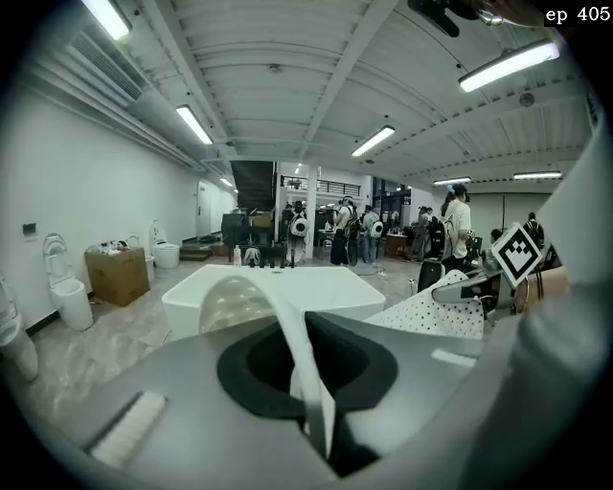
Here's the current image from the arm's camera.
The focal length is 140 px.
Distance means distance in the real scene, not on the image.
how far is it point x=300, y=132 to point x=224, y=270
~3.17 meters
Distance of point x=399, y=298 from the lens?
~2.04 meters
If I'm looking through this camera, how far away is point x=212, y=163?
~3.71 meters
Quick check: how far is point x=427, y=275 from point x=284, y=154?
~4.29 meters
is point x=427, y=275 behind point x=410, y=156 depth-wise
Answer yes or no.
No
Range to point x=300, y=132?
~2.74 meters
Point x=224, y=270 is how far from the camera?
~1.26 meters
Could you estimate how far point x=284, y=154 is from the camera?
~3.77 meters
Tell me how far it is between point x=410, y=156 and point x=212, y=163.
~5.77 meters
